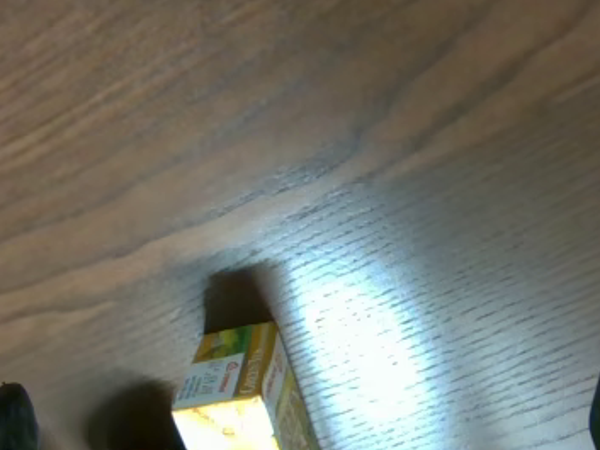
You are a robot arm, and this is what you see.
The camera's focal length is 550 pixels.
(1) Can you estimate how far the point at (x=534, y=299) is from the point at (x=488, y=379) (mm)? Roughly is fine.
Solution: 47
(2) Quick check: how far is the point at (x=514, y=255) from the point at (x=104, y=240) (mm)? Roughly is fine.
Solution: 185
(3) Calculate the distance from the point at (x=101, y=243) to the point at (x=449, y=320). Use mm. Roughly is fine.
Solution: 165
